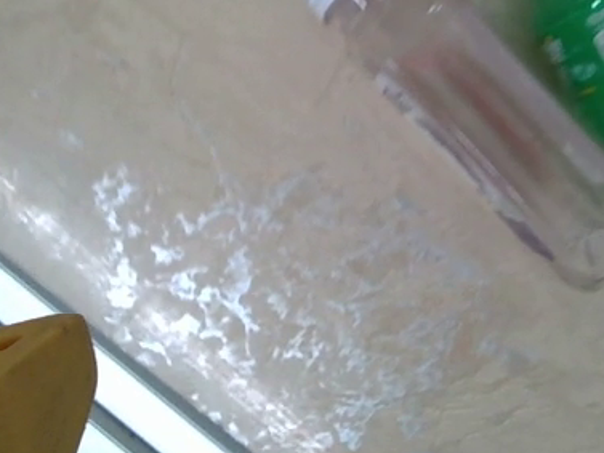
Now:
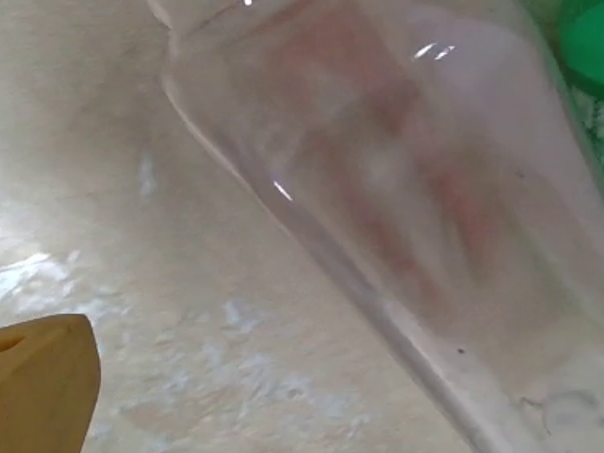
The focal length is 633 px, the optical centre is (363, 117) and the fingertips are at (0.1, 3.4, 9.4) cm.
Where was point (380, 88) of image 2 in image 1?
[414, 39]
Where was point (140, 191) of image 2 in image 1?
[346, 135]
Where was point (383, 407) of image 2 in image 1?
[497, 274]
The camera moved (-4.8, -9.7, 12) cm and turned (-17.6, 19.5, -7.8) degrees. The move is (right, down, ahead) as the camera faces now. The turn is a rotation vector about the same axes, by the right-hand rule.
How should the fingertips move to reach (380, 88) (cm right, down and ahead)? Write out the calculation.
In image 1: (414, 39)
Lens distortion: small
With the camera's turn undone = (414, 39) rotated by (17.6, -19.5, 7.8) degrees = (214, -187)
Shift in y = -187 - 88 = -275 px
Pixels from centre = -187 - 117 = -304 px
Depth = (focal length × move down - pixels from centre × move ahead) / shift = (633 × (-9.7) - (-304) × 12) / (-275) = (-6140.1 - (-3648)) / (-275) = -2492.1 / (-275) = 9.1 cm
Right of the camera = (x - centre x) × depth / focal length = (380 - 363) × 9.1 / 633 = 0.2 cm
Down from the camera = (y - centre y) × depth / focal length = (88 - 117) × 9.1 / 633 = -0.4 cm
From the fingertips = (right, down, depth) - fingertips = (0.2, -0.4, 9.1) - (0.1, 3.4, 9.4) = (0.1, -3.8, -0.3) cm
Between the fingers? no
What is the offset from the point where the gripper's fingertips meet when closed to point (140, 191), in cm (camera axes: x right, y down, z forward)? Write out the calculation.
In image 1: (346, 135)
Lens distortion: small
With the camera's turn undone = (346, 135) rotated by (17.6, -19.5, 7.8) degrees = (125, -91)
Shift in y = -91 - 191 = -282 px
Pixels from centre = -91 - 117 = -208 px
Depth = (focal length × move down - pixels from centre × move ahead) / shift = (633 × (-9.7) - (-208) × 12) / (-282) = (-6140.1 - (-2496)) / (-282) = -3644.1 / (-282) = 12.9 cm
Right of the camera = (x - centre x) × depth / focal length = (140 - 363) × 12.9 / 633 = -4.5 cm
Down from the camera = (y - centre y) × depth / focal length = (191 - 117) × 12.9 / 633 = 1.5 cm
From the fingertips = (right, down, depth) - fingertips = (-4.5, 1.5, 12.9) - (0.1, 3.4, 9.4) = (-4.6, -1.9, 3.5) cm
Between the fingers? no
